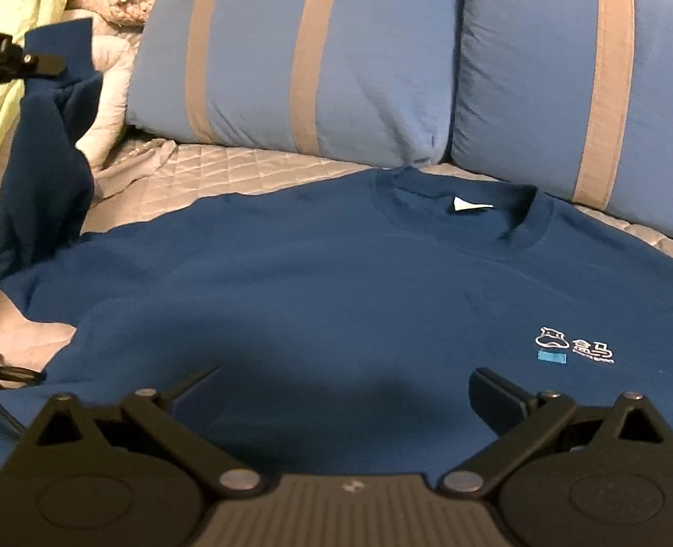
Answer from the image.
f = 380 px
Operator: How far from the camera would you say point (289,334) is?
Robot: roughly 10.1 in
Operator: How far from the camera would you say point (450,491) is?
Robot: roughly 2.1 in
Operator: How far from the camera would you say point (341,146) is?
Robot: roughly 19.7 in
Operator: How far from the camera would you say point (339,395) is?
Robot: roughly 8.9 in
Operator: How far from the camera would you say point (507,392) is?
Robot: roughly 3.8 in
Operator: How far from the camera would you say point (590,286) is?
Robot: roughly 10.8 in
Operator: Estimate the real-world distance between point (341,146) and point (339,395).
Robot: roughly 14.5 in
